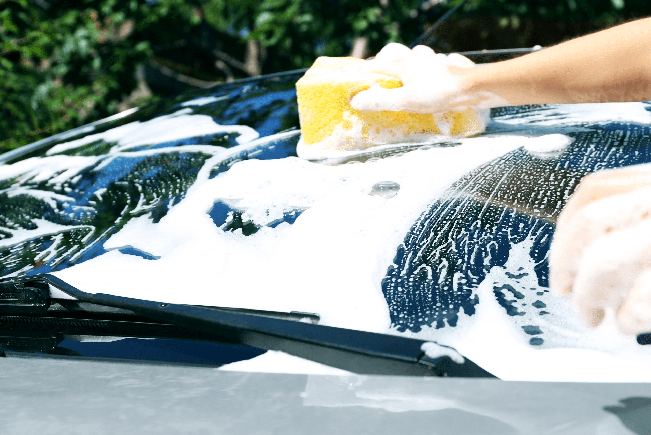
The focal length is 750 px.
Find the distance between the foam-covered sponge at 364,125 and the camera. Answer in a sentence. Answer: It's 750 mm away.
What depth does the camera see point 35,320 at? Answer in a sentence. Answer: Its depth is about 605 mm.
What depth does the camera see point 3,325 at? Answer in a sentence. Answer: It's roughly 612 mm from the lens.
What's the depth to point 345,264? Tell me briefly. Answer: Roughly 578 mm from the viewpoint.
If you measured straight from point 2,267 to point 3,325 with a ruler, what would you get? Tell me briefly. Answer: Around 60 mm.
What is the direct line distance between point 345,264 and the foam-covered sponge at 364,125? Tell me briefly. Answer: ~215 mm
